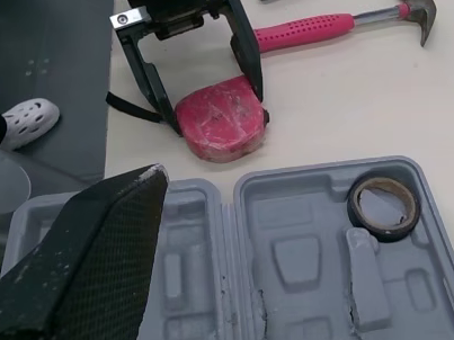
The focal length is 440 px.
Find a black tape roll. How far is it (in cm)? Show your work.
Location: (371, 181)
Edge pixels: (352, 188), (413, 225)
Size in pixels = sqrt((413 - 352)^2 + (225 - 188)^2) = 71 px
True size: about 4.3 cm
Distance from the camera = focal length * true size / size in pixels = 440 * 4.3 / 71 = 26.6 cm
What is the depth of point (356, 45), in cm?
36.3
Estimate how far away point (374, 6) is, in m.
0.391
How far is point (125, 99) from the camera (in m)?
0.331
